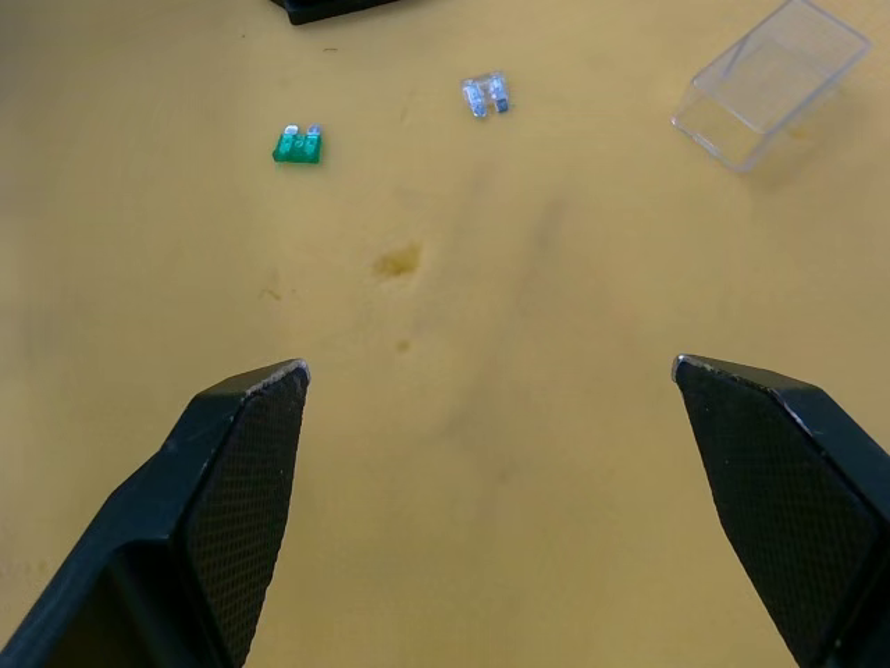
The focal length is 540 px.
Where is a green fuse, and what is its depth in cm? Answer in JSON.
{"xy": [295, 146], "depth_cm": 22.4}
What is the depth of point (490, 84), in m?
0.238
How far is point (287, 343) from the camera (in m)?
0.195
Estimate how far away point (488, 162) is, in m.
0.223
